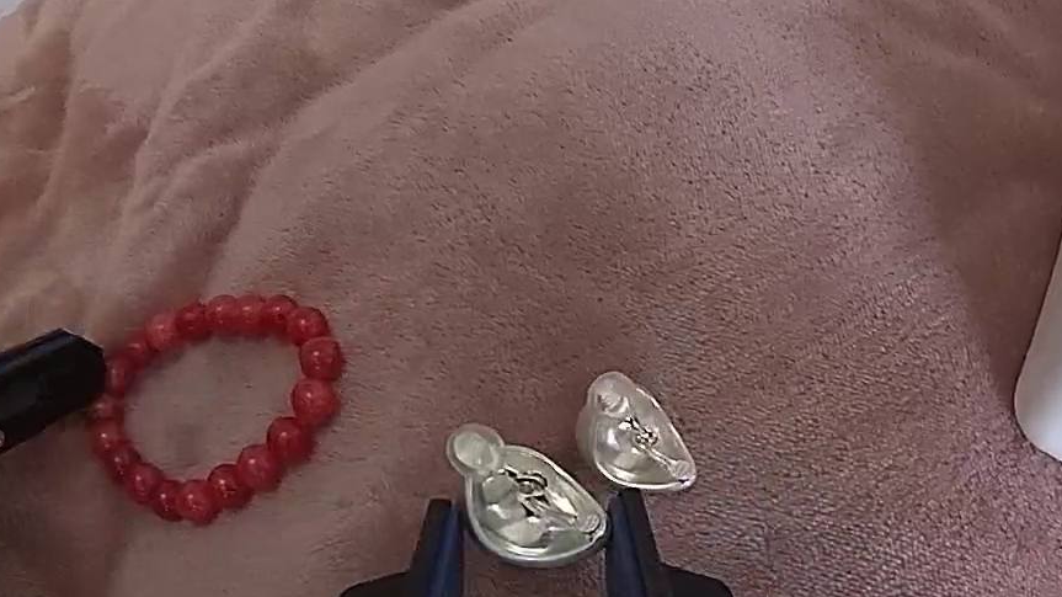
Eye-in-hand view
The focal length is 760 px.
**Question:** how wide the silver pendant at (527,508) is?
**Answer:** 1.9 cm.

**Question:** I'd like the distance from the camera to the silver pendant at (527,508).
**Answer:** 12.6 cm.

